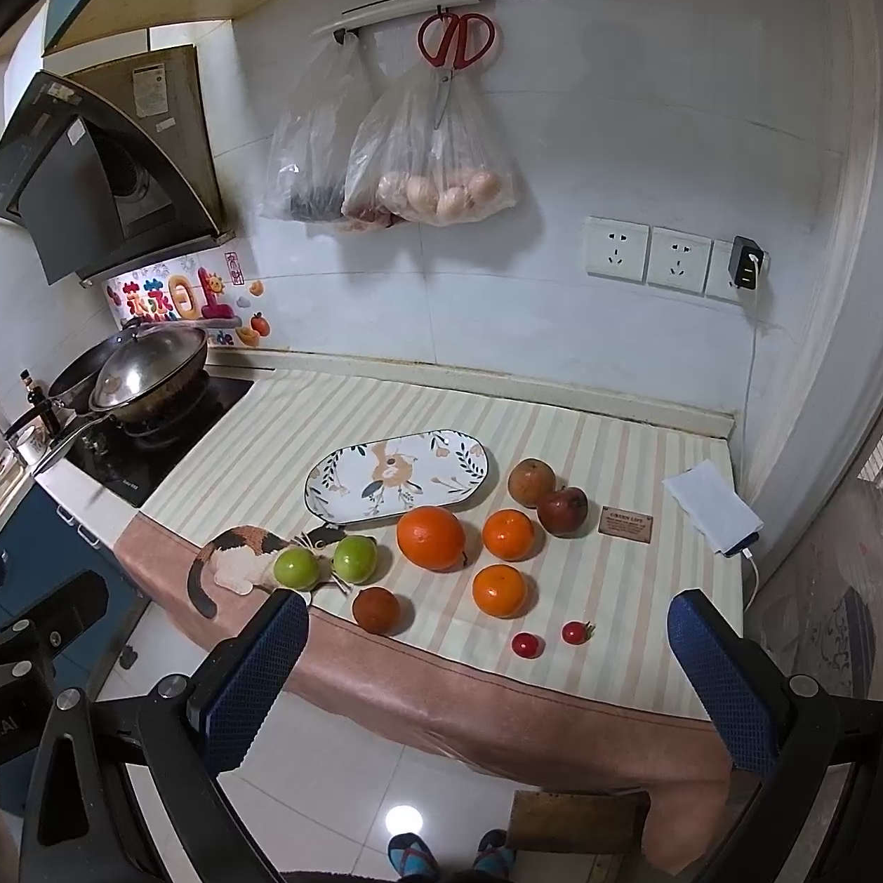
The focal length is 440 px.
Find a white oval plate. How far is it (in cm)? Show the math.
Pixel: (371, 481)
Edge pixels: (305, 493), (486, 459)
Span in the image = sqrt((486 - 305)**2 + (493 - 459)**2) = 184 px
True span ~ 28.4 cm
Distance from the camera = focal length * true span / span in the image = 440 * 28.4 / 184 = 67.9 cm
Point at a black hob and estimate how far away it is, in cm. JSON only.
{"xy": [130, 462], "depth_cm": 72.6}
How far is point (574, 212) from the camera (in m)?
0.53
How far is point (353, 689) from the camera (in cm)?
43.3
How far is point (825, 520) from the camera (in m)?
0.51
